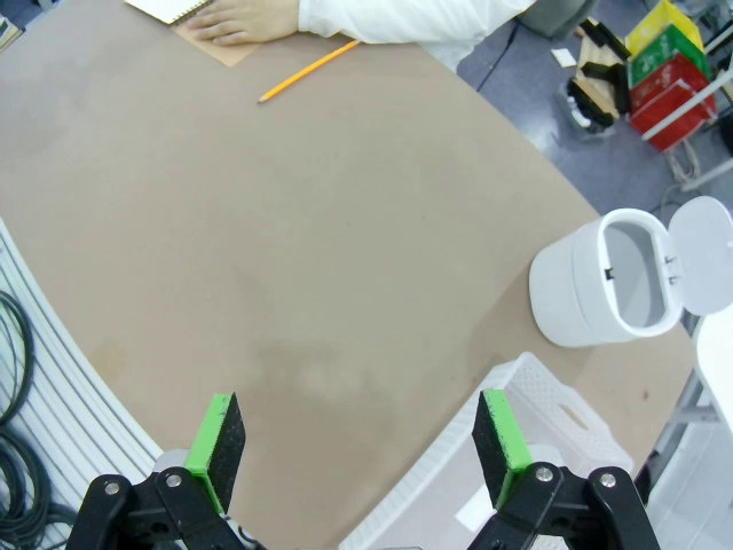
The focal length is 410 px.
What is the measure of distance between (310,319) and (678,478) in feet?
5.894

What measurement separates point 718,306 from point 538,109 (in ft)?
5.370

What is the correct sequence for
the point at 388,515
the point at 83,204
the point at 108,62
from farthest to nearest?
the point at 108,62, the point at 83,204, the point at 388,515

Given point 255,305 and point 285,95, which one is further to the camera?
point 285,95

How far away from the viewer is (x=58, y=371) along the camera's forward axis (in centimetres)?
48.9

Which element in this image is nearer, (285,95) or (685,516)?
(285,95)

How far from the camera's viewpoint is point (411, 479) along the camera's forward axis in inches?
14.93

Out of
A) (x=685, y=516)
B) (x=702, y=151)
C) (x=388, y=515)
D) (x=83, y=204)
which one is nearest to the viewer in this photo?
(x=388, y=515)

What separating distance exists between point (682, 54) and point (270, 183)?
83.03 inches

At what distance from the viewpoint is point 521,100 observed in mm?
1654

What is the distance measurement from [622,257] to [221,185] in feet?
1.570

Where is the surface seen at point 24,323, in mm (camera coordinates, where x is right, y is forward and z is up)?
(-533, 487, -62)

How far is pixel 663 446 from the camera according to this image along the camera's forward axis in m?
1.480

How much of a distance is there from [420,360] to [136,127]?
1.456ft

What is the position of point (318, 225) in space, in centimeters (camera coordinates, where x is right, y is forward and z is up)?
(-5.4, 45.3, 6.5)

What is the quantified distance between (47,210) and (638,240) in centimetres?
70.7

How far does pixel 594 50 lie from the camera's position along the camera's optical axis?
1.821 metres

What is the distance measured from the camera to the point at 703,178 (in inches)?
61.81

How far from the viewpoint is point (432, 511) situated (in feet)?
1.339

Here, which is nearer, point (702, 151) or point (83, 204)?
point (83, 204)

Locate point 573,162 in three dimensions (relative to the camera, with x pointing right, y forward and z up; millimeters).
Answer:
(903, 1633, 537)

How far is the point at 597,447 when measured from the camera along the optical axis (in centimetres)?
41.1

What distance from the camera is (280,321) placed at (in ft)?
1.395
